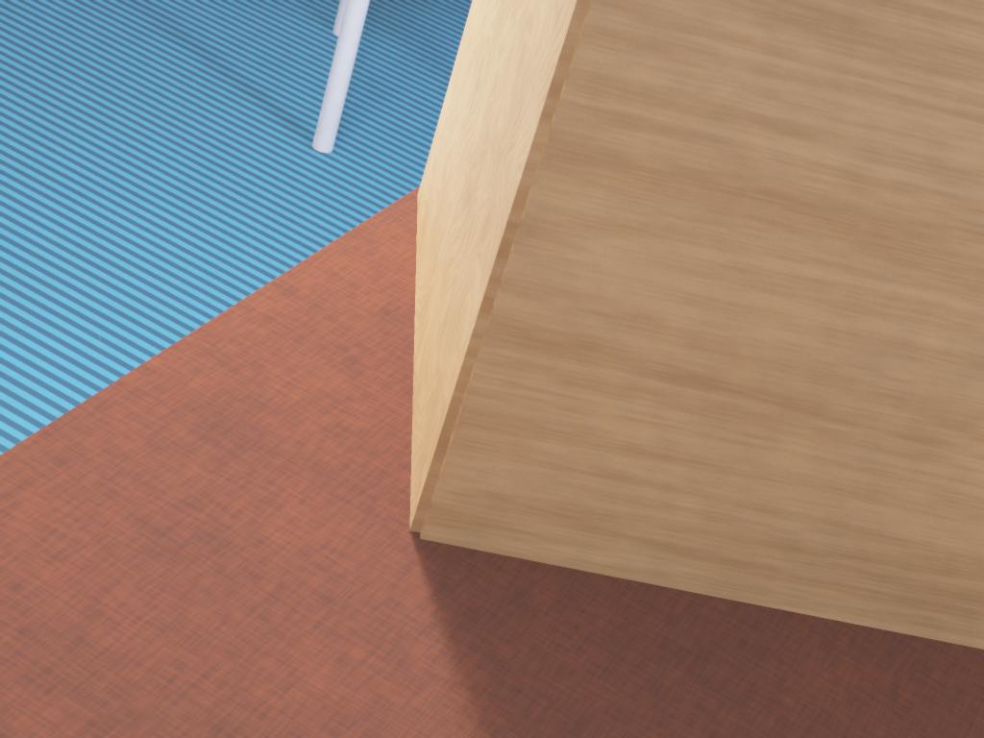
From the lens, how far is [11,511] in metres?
0.623

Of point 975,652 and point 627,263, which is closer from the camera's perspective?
point 627,263

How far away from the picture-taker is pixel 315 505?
669 millimetres

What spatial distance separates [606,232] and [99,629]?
20.7 centimetres

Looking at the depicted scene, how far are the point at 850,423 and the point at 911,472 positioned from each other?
0.107ft

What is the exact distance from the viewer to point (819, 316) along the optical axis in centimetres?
62.0

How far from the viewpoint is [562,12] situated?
1.902ft

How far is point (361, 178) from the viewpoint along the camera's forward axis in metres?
2.434

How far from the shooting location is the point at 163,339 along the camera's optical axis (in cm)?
201.1

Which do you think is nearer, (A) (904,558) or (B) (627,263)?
(B) (627,263)

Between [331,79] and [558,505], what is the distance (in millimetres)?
1814

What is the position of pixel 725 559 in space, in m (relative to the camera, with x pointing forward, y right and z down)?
(0.678, 0.086, 0.070)

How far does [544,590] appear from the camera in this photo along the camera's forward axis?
0.664 meters

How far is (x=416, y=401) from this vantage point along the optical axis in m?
0.729

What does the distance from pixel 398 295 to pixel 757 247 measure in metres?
0.237

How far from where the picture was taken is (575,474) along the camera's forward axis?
65.5cm

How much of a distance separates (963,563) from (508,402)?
0.185 metres

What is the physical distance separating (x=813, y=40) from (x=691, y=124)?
45 mm

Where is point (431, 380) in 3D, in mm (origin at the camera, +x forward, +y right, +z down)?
(698, -23, 4)

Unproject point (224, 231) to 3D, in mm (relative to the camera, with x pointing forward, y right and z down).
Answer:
(2231, -324, -167)

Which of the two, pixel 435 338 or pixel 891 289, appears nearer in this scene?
pixel 891 289
